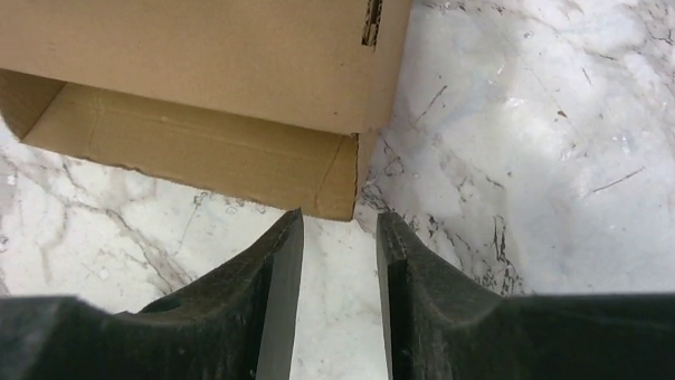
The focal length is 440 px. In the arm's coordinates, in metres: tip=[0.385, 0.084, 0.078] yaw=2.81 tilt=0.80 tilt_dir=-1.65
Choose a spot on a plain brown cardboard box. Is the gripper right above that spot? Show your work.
Plain brown cardboard box: at (235, 74)
Spot straight below the gripper: (375, 189)
Gap right in the image ≈ -0.042 m
Gap up in the image ≈ 0.050 m
Image right, in the arm's axes = (cos(yaw), sin(yaw)) = (cos(2.81), sin(2.81)) = (-0.946, 0.326)
Image up, in the arm's axes = (-sin(yaw), cos(yaw)) = (-0.326, -0.946)
Move = gap right × image right + gap up × image up = -0.042 × (-0.946, 0.326) + 0.050 × (-0.326, -0.946) = (0.023, -0.061) m
New position = tip + move = (0.385, 0.084) + (0.023, -0.061) = (0.408, 0.023) m
Length of the move = √(0.023² + (-0.061)²) = 0.065 m
Lined up (within 0.02 m)? 0.065 ≥ 0.02, so no
